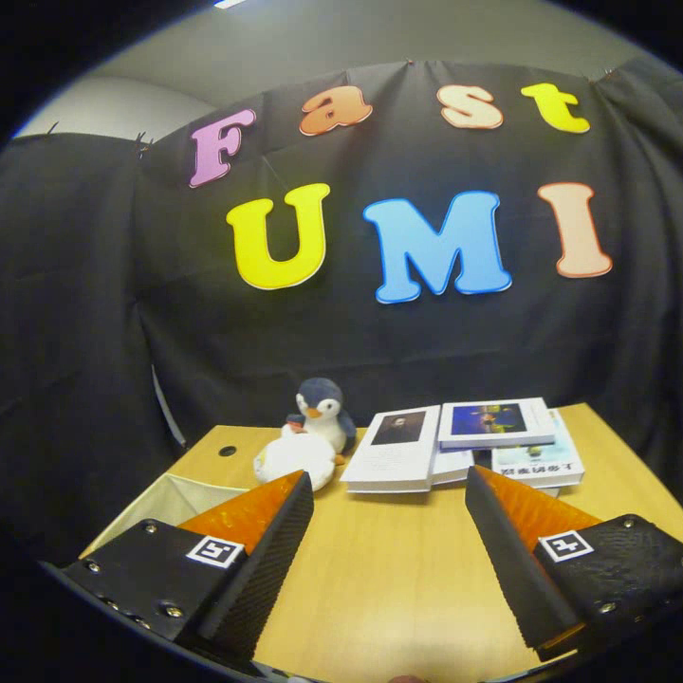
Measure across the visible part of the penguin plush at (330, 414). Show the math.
Real span: about 14.0 cm
Opposite edges: (296, 402), (354, 424)
Span in pixels = sqrt((354 - 296)^2 + (424 - 402)^2) = 62 px
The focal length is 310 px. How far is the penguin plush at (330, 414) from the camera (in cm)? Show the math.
Distance = focal length * real span / span in pixels = 310 * 14.0 / 62 = 70.0 cm
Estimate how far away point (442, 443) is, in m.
0.574
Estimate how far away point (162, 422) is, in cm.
96.5
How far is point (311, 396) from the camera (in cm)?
64.1
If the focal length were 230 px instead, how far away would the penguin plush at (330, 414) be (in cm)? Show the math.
Distance = focal length * real span / span in pixels = 230 * 14.0 / 62 = 51.9 cm
